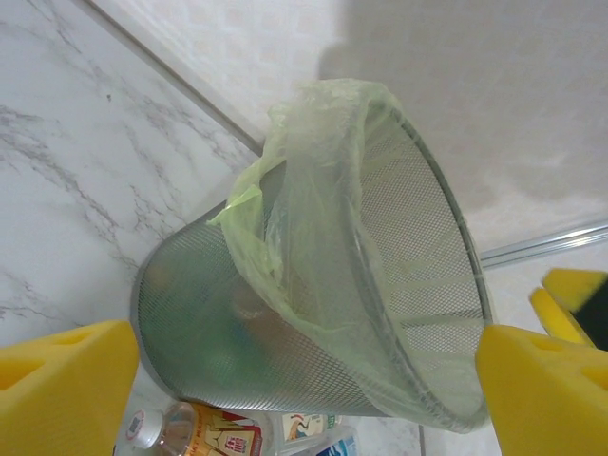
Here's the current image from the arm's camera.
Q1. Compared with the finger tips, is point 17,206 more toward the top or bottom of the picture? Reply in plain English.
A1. Point 17,206 is closer to the top edge than the finger tips.

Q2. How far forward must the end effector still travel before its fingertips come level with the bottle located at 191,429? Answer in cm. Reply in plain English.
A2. Moving straight along its axis, the tool tip reaches the level of the bottle located at 191,429 after 12.7 cm.

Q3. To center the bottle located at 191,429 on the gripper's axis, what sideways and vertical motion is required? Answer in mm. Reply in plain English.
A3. Aligning the claw with the bottle located at 191,429 in the tool frame takes 103 mm to the left and 249 mm down.

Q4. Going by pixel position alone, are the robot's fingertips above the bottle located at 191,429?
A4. Yes.

